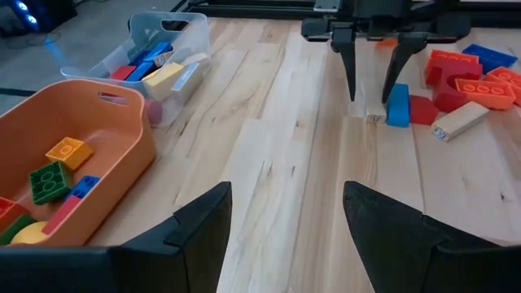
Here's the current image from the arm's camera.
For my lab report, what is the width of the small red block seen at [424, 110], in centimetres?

3.4

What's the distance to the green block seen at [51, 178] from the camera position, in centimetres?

28.9

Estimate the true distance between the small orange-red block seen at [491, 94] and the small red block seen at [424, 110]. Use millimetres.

93

